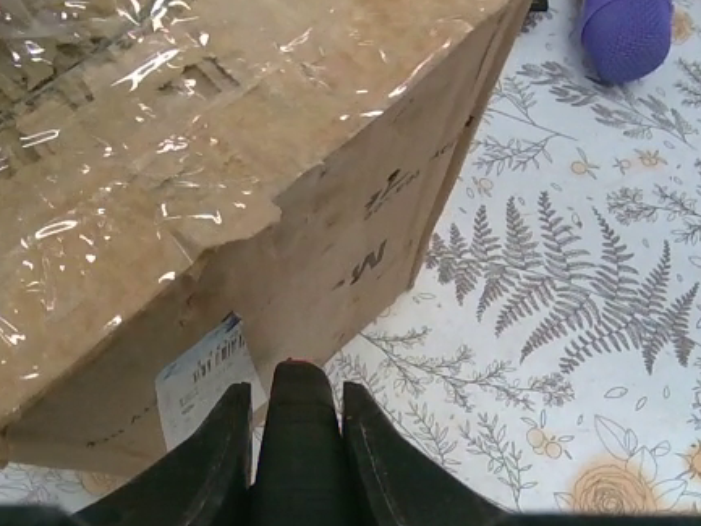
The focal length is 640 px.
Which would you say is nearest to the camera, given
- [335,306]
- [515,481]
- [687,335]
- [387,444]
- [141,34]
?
[387,444]

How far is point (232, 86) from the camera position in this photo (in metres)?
0.13

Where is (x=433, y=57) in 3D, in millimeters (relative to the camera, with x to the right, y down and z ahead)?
(17, -42, 137)

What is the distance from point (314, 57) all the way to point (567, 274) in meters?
0.26

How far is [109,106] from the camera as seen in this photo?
12.6 centimetres

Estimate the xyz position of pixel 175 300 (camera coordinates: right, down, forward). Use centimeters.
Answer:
(-3.4, 0.7, 12.2)

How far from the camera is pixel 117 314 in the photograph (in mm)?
112

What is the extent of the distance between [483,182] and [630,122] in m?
0.10

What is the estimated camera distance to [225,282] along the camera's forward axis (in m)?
0.14

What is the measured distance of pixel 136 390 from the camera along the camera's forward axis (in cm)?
14.1

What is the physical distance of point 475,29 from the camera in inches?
5.54

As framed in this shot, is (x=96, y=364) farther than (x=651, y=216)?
No

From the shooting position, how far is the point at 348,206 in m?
0.16

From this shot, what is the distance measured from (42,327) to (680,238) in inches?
13.88

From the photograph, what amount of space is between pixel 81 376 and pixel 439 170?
5.17 inches

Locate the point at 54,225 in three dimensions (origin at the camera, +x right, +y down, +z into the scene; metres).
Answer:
(-0.055, -0.007, 0.116)

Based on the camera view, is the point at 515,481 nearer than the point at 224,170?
No

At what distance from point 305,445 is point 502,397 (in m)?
0.23

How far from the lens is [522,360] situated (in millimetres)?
336

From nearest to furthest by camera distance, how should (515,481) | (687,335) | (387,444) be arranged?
(387,444) → (515,481) → (687,335)

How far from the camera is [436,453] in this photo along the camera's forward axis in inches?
12.42

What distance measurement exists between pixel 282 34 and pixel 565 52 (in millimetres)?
323

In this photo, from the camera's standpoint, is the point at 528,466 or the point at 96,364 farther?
the point at 528,466
